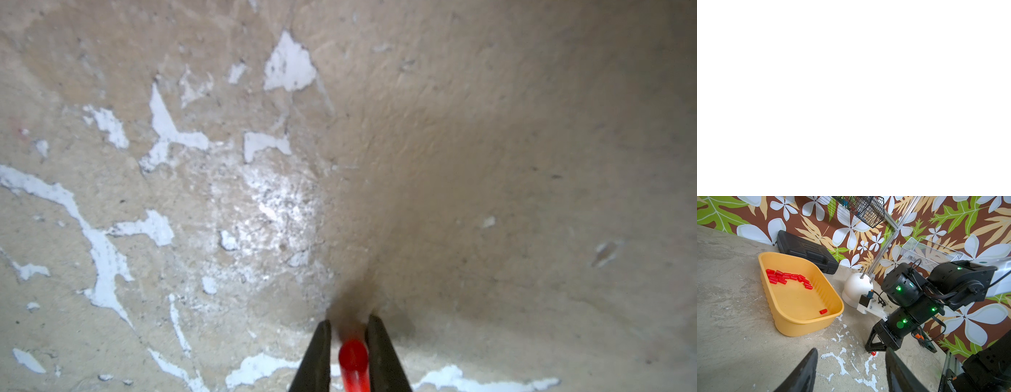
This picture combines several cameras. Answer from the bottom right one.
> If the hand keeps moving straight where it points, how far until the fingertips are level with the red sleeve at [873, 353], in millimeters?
The red sleeve at [873, 353]: 146 millimeters.
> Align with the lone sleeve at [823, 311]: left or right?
The lone sleeve at [823, 311]? left.
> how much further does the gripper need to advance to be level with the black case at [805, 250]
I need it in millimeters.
406 millimeters along the approach axis.
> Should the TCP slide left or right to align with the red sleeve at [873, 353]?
Going by the photo, right.
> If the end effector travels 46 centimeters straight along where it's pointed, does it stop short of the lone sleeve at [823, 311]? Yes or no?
No
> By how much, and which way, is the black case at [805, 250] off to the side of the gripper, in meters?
0.191 meters left to line up with the black case at [805, 250].
